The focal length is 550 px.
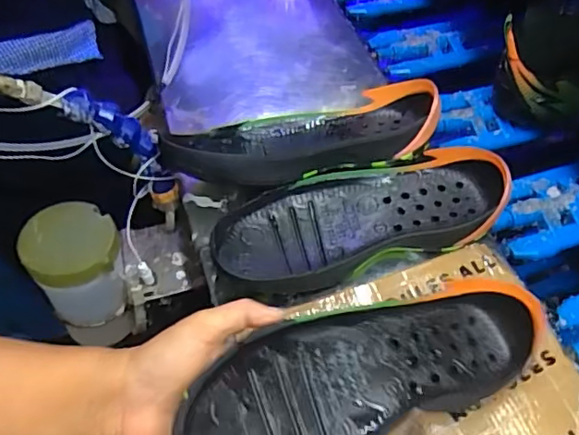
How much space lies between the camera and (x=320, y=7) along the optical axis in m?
0.70

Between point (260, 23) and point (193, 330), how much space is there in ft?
1.54

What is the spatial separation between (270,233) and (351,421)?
0.585 ft

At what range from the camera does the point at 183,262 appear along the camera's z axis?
0.54 meters

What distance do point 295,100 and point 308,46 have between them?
0.09 metres

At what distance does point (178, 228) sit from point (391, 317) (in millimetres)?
263

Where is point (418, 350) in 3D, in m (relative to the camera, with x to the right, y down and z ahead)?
(0.088, 0.090, 0.364)

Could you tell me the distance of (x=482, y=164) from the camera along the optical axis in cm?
46.0

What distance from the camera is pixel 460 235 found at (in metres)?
0.44

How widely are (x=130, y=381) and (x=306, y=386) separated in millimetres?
100

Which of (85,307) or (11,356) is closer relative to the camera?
(11,356)

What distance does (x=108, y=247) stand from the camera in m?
0.48

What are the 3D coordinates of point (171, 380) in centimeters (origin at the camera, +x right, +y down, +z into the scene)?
(-6.5, 9.1, 32.0)

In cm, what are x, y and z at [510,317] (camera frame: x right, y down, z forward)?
(16.4, 7.4, 39.1)

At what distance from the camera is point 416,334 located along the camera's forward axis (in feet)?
1.22

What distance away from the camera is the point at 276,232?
463mm

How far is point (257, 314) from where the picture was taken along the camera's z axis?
0.34m

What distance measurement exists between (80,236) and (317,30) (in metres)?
0.37

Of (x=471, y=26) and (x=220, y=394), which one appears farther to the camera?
(x=471, y=26)

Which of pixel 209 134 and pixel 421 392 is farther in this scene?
pixel 209 134

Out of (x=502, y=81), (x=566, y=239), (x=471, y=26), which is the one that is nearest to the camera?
(x=566, y=239)

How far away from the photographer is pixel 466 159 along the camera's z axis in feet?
1.52

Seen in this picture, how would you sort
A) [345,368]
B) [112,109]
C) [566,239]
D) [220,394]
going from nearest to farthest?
[220,394] → [345,368] → [112,109] → [566,239]
